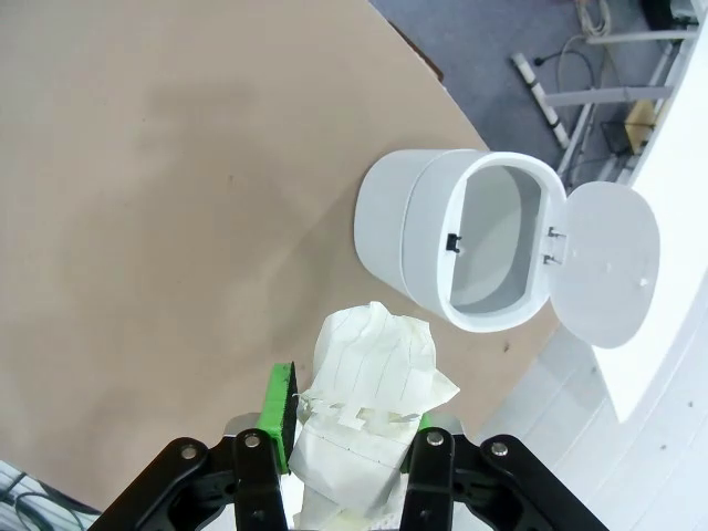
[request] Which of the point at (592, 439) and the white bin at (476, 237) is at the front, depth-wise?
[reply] white bin at (476, 237)
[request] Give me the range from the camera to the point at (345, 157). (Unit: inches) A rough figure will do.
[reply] 14
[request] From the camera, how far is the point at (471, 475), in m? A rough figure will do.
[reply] 0.09
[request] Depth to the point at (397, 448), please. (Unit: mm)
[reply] 102
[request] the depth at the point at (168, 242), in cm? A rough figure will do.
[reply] 31
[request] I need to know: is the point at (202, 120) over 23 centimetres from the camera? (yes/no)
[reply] yes
